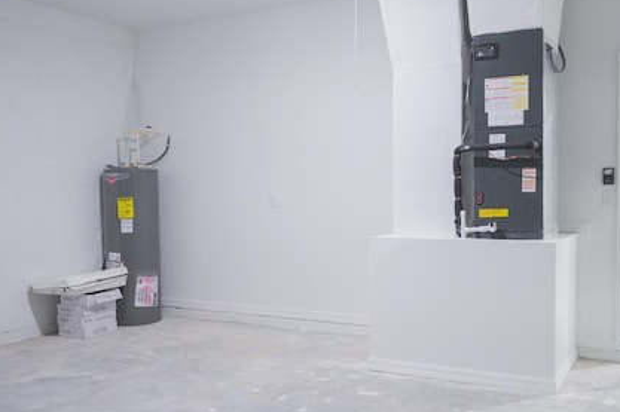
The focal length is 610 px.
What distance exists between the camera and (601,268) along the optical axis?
418 centimetres

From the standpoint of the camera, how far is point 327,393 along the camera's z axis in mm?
3650

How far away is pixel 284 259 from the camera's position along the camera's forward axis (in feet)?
18.2

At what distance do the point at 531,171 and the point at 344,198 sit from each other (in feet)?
6.29

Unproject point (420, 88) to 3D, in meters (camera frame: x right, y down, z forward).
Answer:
(0.75, -0.79, 4.10)

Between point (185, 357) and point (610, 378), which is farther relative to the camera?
point (185, 357)

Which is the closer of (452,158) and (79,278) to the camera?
(452,158)

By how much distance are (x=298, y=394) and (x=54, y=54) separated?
3888 mm

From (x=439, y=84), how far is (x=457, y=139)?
0.39 metres

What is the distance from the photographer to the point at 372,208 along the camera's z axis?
16.8 ft

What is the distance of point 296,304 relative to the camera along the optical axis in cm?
547

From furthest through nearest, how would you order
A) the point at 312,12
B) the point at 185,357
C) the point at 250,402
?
the point at 312,12 > the point at 185,357 > the point at 250,402

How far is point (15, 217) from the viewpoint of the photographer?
5349 mm

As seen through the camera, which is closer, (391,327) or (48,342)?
(391,327)

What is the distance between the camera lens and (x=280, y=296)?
5.57 meters

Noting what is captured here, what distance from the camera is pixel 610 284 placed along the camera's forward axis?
4160 millimetres

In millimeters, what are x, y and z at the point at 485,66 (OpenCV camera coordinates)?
(1103, -876, 3791)

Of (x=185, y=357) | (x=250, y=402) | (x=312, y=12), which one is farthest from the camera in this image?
(x=312, y=12)

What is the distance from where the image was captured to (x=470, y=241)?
3.72 meters

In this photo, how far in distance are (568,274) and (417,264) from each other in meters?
1.02

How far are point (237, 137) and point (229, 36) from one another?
0.95m

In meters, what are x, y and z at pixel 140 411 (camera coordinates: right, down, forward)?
(-0.95, 1.15, 3.48)

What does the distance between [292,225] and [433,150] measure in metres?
1.83
